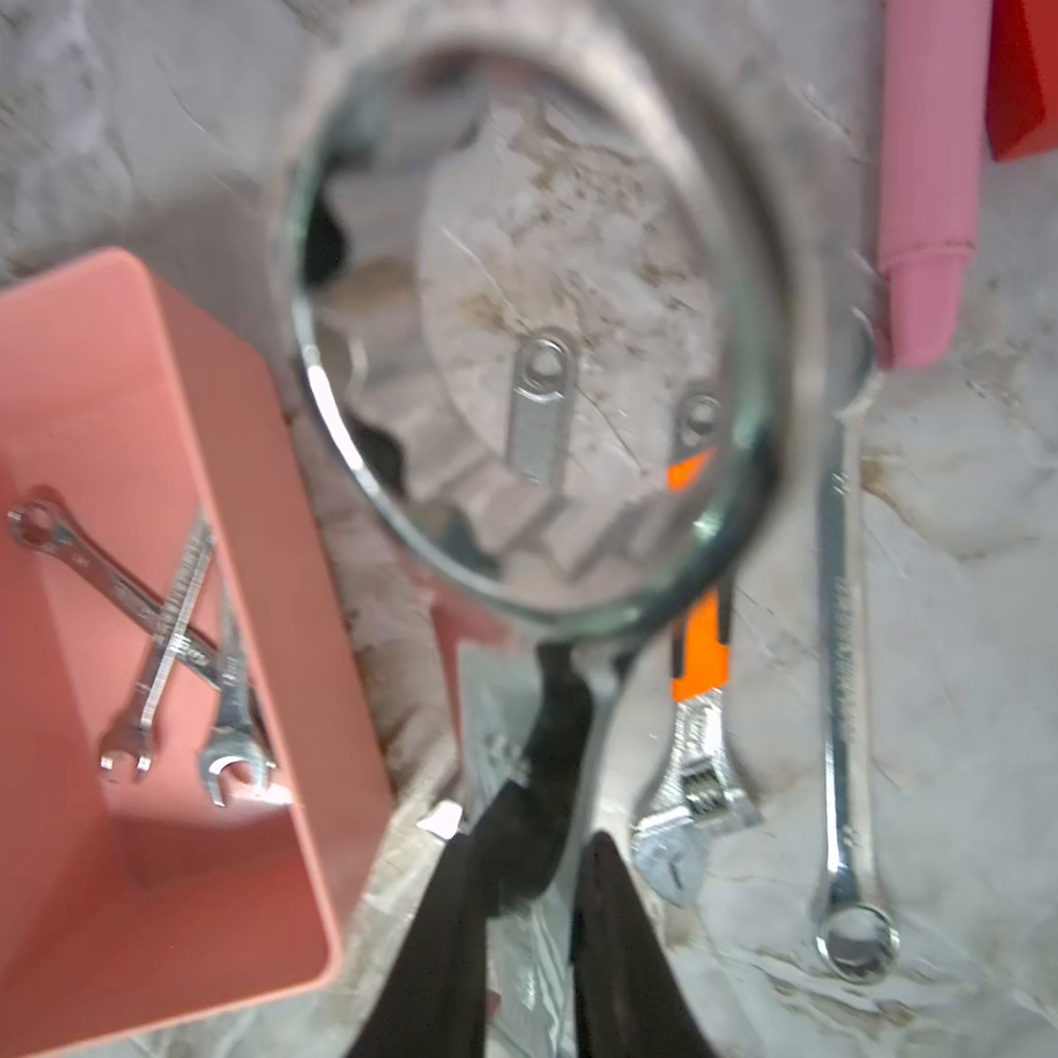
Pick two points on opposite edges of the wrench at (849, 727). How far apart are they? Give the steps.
True size: about 22.9 cm
Edges: (840, 412), (857, 982)
Apparent size = sqrt((857 - 840)^2 + (982 - 412)^2) = 570 px
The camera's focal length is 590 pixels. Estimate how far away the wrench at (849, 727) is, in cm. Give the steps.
Distance from the camera = focal length * true size / apparent size = 590 * 22.9 / 570 = 23.7 cm
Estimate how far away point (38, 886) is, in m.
0.246
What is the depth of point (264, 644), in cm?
19.3
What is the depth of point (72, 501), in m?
0.281
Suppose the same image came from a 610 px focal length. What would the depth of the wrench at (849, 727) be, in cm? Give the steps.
Distance from the camera = focal length * true size / apparent size = 610 * 22.9 / 570 = 24.5 cm
